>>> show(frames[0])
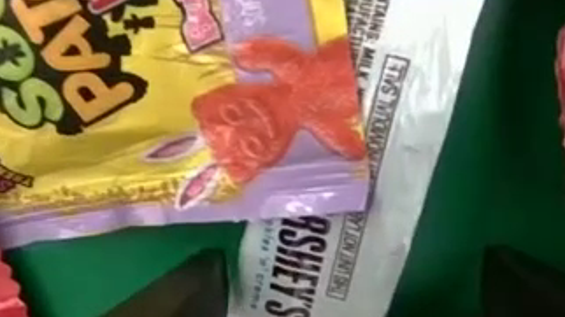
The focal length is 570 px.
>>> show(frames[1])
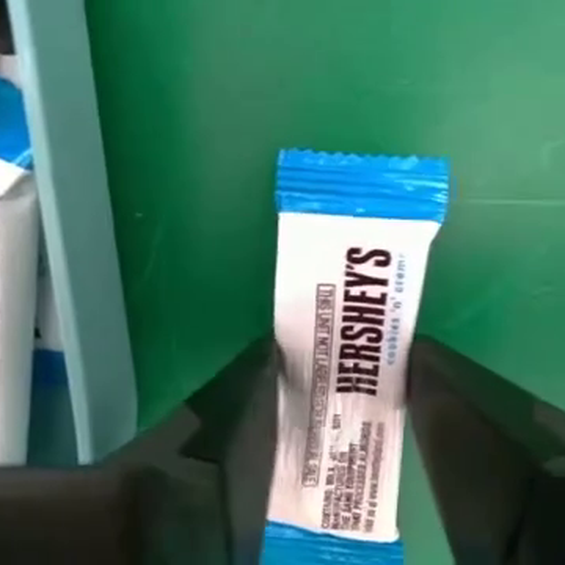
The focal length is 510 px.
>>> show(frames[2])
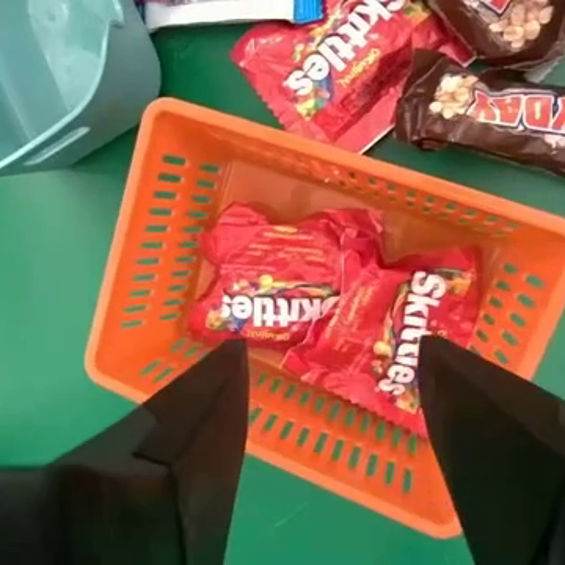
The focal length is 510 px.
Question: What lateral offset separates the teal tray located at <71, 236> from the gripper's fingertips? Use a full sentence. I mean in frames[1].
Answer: The side-to-side move that centers the gripper on the teal tray located at <71, 236> is 4.5 cm left.

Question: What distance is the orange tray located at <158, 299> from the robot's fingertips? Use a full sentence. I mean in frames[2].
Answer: The gap between the jaw tips and the orange tray located at <158, 299> is about 13.2 cm.

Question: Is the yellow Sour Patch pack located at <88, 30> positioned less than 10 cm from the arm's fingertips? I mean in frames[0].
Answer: yep

